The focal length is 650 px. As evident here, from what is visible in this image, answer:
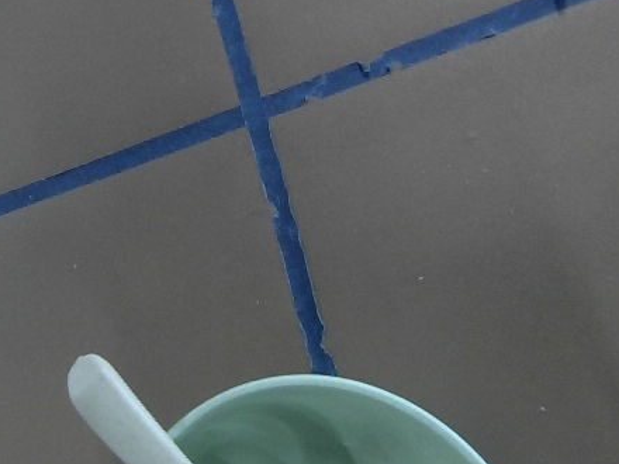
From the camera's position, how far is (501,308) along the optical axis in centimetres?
25.2

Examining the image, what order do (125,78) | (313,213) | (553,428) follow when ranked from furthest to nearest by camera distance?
1. (125,78)
2. (313,213)
3. (553,428)

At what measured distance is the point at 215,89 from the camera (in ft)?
0.949

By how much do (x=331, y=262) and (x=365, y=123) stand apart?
0.059 m

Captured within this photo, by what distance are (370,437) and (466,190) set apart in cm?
10.2

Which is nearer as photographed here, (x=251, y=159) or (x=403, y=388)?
(x=403, y=388)

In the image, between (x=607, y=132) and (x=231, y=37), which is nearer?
(x=607, y=132)

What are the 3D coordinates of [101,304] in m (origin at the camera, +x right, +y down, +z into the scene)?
(-0.094, 0.033, 0.287)

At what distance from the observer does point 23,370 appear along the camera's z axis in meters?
0.290

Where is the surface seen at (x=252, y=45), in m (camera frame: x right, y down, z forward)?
(-0.025, -0.082, 0.288)

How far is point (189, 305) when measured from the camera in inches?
10.94

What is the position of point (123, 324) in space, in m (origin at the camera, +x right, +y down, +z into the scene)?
(-0.083, 0.041, 0.283)

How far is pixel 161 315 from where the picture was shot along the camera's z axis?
0.280 m

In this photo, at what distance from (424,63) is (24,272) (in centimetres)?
20.2

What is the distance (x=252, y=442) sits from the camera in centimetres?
24.3

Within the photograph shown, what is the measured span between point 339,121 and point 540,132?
0.256ft

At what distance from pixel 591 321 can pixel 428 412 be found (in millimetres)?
68

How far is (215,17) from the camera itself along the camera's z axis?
294mm

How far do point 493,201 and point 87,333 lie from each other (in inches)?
7.17

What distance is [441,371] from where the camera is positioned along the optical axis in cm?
25.3

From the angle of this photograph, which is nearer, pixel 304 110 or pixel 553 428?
pixel 553 428

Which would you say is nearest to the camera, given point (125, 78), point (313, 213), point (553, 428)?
point (553, 428)

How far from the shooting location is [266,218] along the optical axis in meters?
0.276
